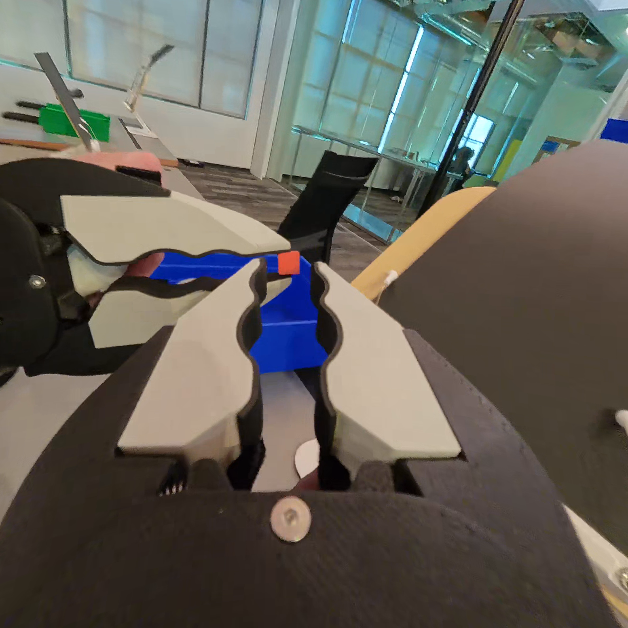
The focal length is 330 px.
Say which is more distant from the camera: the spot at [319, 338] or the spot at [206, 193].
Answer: The spot at [206, 193] is the more distant one.
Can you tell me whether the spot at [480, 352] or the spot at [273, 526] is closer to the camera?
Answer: The spot at [273, 526] is closer.
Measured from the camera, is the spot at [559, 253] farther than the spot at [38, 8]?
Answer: no
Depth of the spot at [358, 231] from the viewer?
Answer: The camera is 394.3 cm from the spot at [358, 231].
